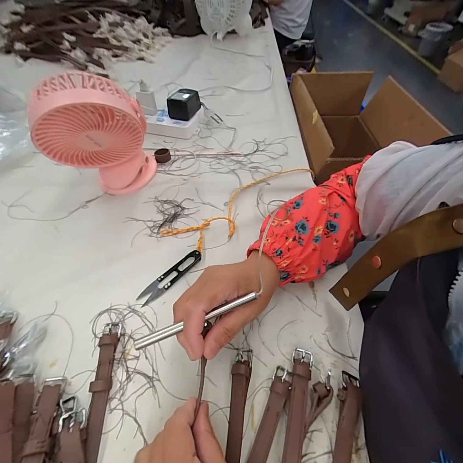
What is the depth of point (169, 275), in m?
0.33
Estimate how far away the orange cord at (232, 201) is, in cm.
42.0
